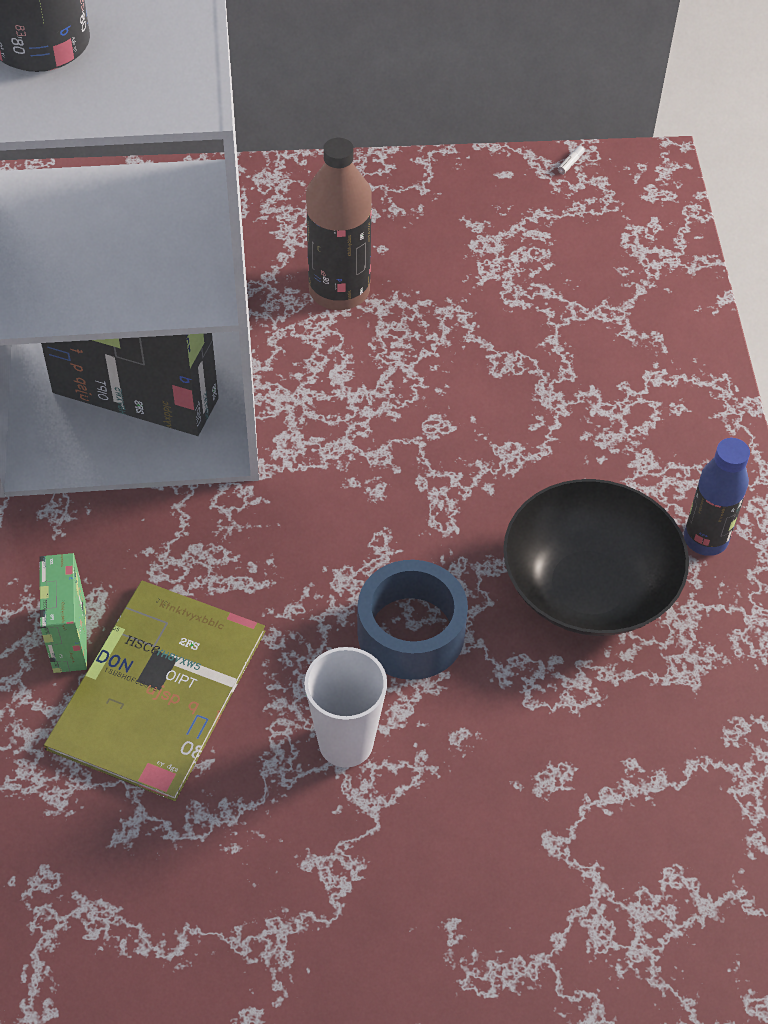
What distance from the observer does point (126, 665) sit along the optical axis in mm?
1503

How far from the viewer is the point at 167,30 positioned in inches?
52.58

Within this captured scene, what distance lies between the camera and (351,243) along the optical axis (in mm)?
1694

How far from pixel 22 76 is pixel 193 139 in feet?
0.499

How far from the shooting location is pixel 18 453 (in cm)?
164.3

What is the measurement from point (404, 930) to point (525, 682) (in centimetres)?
26.3

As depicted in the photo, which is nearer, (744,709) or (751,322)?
(744,709)

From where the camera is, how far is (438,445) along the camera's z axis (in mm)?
1669

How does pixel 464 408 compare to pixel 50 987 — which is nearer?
pixel 50 987

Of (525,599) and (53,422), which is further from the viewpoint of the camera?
(53,422)

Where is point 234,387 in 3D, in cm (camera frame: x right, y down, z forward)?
(-15.4, -12.8, 169.7)

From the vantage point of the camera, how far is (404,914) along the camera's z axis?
4.532 ft

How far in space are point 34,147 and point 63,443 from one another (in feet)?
1.460

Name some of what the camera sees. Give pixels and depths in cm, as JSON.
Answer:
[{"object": "bowl", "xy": [596, 557], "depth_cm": 158.8}]

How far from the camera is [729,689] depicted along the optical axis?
1511 millimetres

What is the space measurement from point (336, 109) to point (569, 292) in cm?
49.9

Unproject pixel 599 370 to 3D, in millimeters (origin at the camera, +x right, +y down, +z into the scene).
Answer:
(227, -149, 1730)

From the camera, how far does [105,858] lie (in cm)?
140.5
